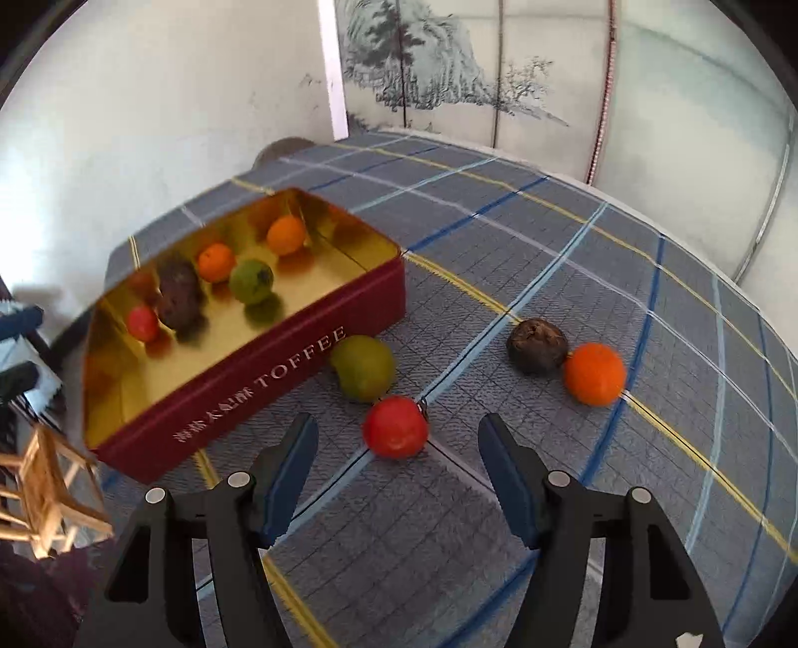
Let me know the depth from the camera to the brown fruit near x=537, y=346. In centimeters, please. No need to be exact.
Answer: about 17 centimeters
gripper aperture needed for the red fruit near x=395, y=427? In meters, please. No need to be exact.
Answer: about 0.03 meters
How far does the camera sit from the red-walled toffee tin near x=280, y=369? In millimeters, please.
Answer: about 162 millimeters
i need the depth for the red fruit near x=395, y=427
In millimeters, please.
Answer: about 136 millimeters
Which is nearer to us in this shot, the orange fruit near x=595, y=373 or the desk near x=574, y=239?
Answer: the orange fruit
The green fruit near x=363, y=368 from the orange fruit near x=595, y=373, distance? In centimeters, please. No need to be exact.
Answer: about 13 centimeters
